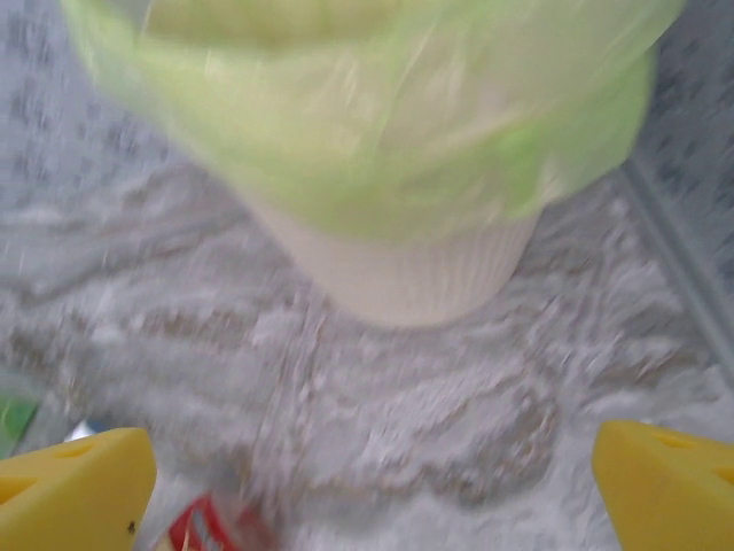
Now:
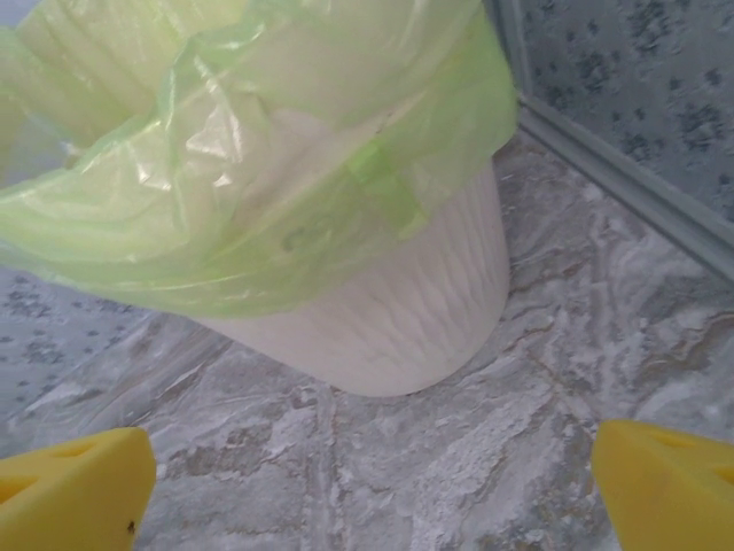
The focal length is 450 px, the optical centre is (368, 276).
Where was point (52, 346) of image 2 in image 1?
[41, 160]
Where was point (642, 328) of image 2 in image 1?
[617, 340]
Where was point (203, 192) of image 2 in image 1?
[392, 132]
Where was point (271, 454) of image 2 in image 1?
[252, 338]
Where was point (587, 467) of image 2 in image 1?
[533, 435]
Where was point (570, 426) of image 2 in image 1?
[528, 399]
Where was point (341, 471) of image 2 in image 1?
[316, 373]
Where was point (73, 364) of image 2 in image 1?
[58, 187]
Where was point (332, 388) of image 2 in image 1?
[327, 298]
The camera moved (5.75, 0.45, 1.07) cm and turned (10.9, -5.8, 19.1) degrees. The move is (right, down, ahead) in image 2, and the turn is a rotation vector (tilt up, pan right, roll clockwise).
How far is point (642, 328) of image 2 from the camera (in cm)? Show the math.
Match in image 1: (617, 340)
Lens distortion: small
Corrected for the turn = (617, 340) rotated by (-10.9, 5.8, -19.1) degrees = (711, 333)
Shift in x = 711 - 642 = 69 px
Pixels from centre = 711 - 368 = 343 px
Depth = (focal length * move right - pixels from centre * move ahead) / shift = (450 * 5.75 - 343 * 1.07) / 69 = (2587.5 - 367.01) / 69 = 2220.49 / 69 = 32.2 cm
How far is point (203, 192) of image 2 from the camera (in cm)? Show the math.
Match in image 1: (392, 132)
Lens distortion: small
Corrected for the turn = (392, 132) rotated by (-10.9, 5.8, -19.1) degrees = (402, 213)
Shift in x = 402 - 203 = 199 px
Pixels from centre = 402 - 368 = 34 px
Depth = (focal length * move right - pixels from centre * move ahead) / shift = (450 * 5.75 - 34 * 1.07) / 199 = (2587.5 - 36.38) / 199 = 2551.12 / 199 = 12.8 cm
